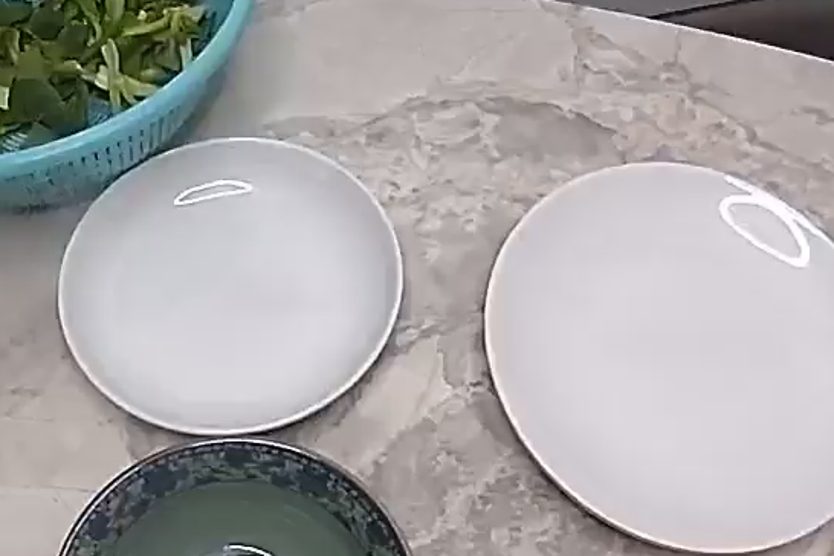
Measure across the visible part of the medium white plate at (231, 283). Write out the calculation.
True size ~ 18.4 cm
Opposite edges: (57, 286), (404, 286)
Apparent size = 404 - 57 = 347 px
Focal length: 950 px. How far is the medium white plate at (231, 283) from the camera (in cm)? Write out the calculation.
Depth = focal length * true size / apparent size = 950 * 18.4 / 347 = 50.4 cm
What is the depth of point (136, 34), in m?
0.53
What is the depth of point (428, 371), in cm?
47.4
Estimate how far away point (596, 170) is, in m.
0.54
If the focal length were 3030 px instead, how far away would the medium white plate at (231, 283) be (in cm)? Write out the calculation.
Depth = focal length * true size / apparent size = 3030 * 18.4 / 347 = 160.7 cm
